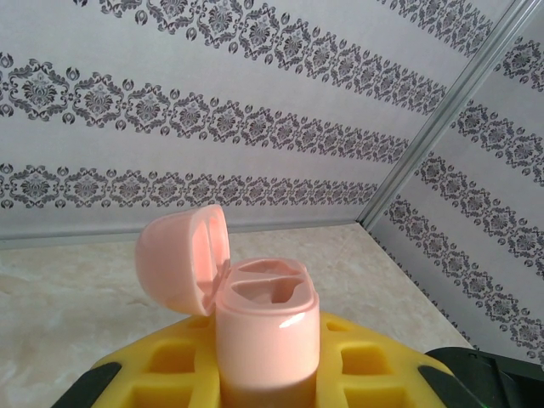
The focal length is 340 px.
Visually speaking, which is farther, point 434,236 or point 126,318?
point 434,236

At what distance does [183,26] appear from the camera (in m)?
0.39

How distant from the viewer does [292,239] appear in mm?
702

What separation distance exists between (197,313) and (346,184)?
0.76 m

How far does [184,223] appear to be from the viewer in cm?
6.3

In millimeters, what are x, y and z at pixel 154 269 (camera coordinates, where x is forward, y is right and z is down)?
(63, -21, 12)

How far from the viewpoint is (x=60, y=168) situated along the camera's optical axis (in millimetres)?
434

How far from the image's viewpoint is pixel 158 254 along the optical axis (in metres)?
0.06

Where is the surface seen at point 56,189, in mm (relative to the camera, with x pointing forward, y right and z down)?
(450, -285, -23)

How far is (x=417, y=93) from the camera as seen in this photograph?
690mm

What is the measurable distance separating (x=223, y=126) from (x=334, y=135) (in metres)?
0.24

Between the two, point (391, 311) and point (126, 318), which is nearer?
point (126, 318)

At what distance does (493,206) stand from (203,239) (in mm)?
787

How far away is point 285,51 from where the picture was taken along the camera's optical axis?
1.576 feet

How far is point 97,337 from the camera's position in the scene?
0.39 m

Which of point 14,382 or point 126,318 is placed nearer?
point 14,382

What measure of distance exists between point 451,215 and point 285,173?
0.41 m
